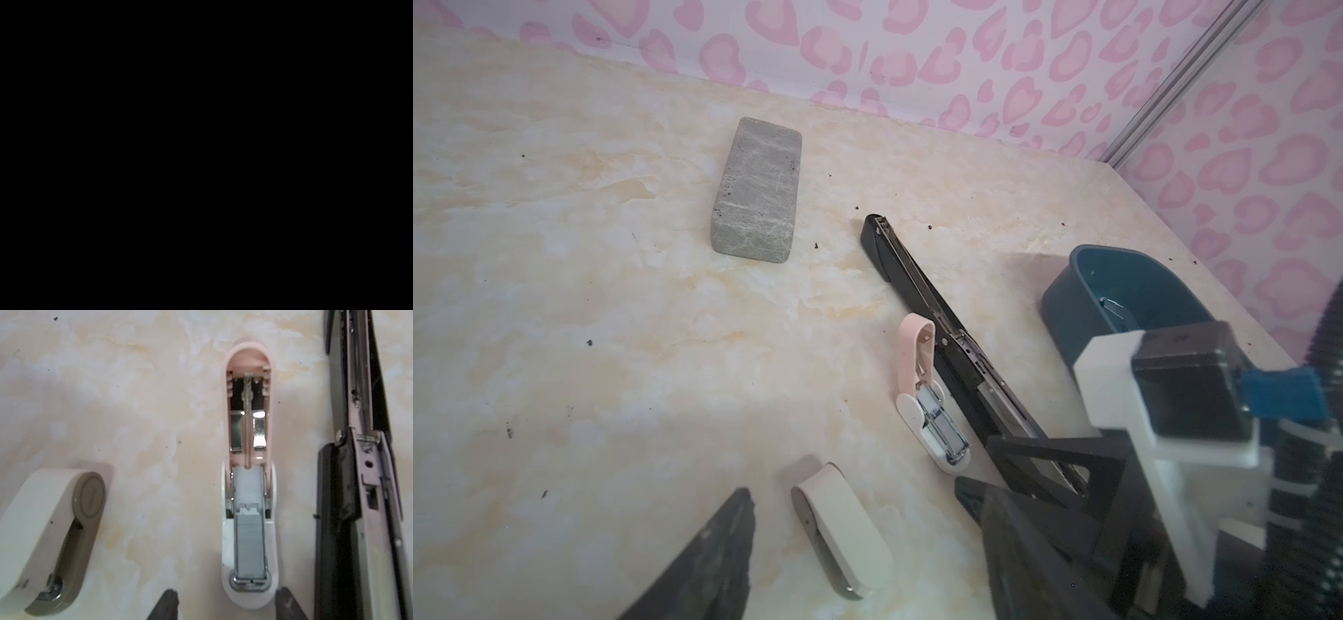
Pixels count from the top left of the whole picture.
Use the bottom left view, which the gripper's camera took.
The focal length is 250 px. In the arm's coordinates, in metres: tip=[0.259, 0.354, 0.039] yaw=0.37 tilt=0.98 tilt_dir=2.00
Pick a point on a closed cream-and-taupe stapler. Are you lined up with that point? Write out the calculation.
Closed cream-and-taupe stapler: pixel (36, 541)
Spot straight below the gripper: (226, 603)
Offset right in the picture ≈ -0.075 m
Offset up in the picture ≈ 0.022 m
Picture right, in the arm's axes = (cos(yaw), sin(yaw)) = (cos(0.37), sin(0.37)) = (0.932, 0.362)
Picture up, in the arm's axes = (-sin(yaw), cos(yaw)) = (-0.362, 0.932)
Move = offset right * picture right + offset up * picture up = -0.075 * (0.932, 0.362) + 0.022 * (-0.362, 0.932) = (-0.078, -0.007) m
Target = tip + move = (0.259, 0.354) + (-0.078, -0.007) = (0.181, 0.347) m
Distance to move = sqrt((-0.078)^2 + (-0.007)^2) = 0.078 m
Lined up (within 0.02 m)? 0.078 >= 0.02, so no
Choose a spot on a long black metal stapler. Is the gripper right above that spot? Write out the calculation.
Long black metal stapler: pixel (361, 466)
Spot straight below the gripper: (226, 603)
Offset right in the picture ≈ 0.066 m
Offset up in the picture ≈ 0.053 m
Picture right, in the arm's axes = (cos(yaw), sin(yaw)) = (cos(0.37), sin(0.37)) = (0.932, 0.362)
Picture up, in the arm's axes = (-sin(yaw), cos(yaw)) = (-0.362, 0.932)
Move = offset right * picture right + offset up * picture up = 0.066 * (0.932, 0.362) + 0.053 * (-0.362, 0.932) = (0.042, 0.073) m
Target = tip + move = (0.259, 0.354) + (0.042, 0.073) = (0.301, 0.427) m
Distance to move = sqrt(0.042^2 + 0.073^2) = 0.084 m
Lined up (within 0.02 m)? 0.084 >= 0.02, so no
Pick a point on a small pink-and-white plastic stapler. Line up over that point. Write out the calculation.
Small pink-and-white plastic stapler: pixel (249, 505)
Spot straight below the gripper: (226, 603)
Offset right in the picture ≈ 0.013 m
Offset up in the picture ≈ 0.040 m
Picture right, in the arm's axes = (cos(yaw), sin(yaw)) = (cos(0.37), sin(0.37)) = (0.932, 0.362)
Picture up, in the arm's axes = (-sin(yaw), cos(yaw)) = (-0.362, 0.932)
Move = offset right * picture right + offset up * picture up = 0.013 * (0.932, 0.362) + 0.040 * (-0.362, 0.932) = (-0.002, 0.042) m
Target = tip + move = (0.259, 0.354) + (-0.002, 0.042) = (0.257, 0.396) m
Distance to move = sqrt((-0.002)^2 + 0.042^2) = 0.042 m
Lined up to begin with (within 0.02 m)? 0.042 >= 0.02, so no
